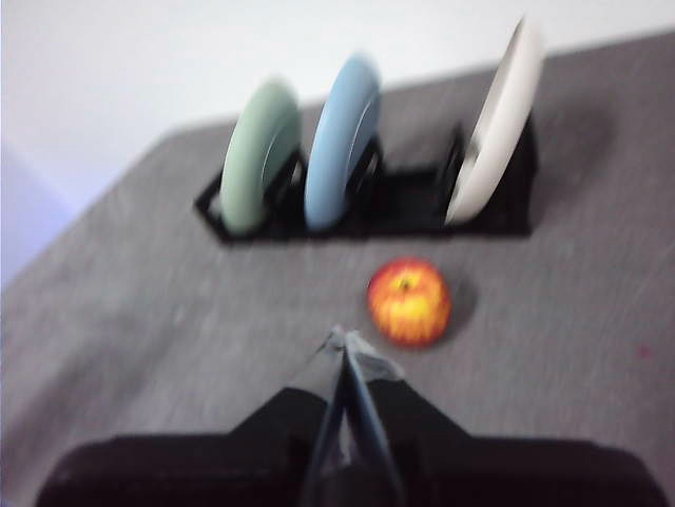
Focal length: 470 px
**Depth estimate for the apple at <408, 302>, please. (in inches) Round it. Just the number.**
15

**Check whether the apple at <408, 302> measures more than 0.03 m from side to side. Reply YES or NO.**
YES.

